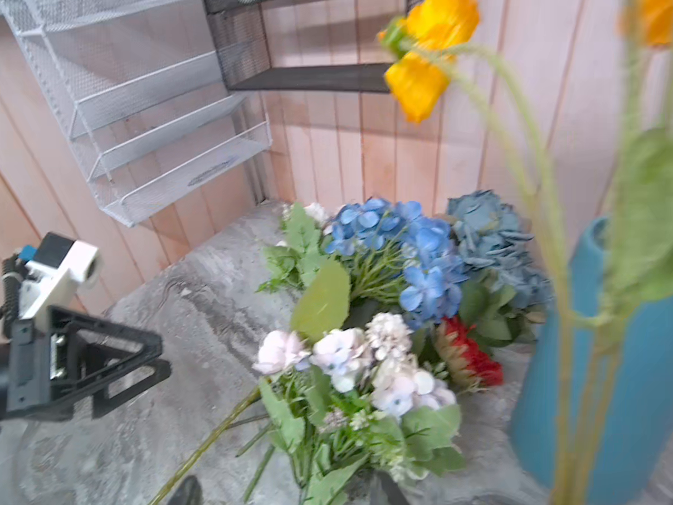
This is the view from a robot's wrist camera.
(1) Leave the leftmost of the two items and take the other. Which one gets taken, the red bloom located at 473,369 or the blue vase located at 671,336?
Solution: the blue vase
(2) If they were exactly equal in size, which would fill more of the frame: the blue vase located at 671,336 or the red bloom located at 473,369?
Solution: the blue vase
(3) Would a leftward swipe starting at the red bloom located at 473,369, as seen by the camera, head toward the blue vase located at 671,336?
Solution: no
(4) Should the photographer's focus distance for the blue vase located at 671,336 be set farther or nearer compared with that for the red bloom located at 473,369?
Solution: nearer
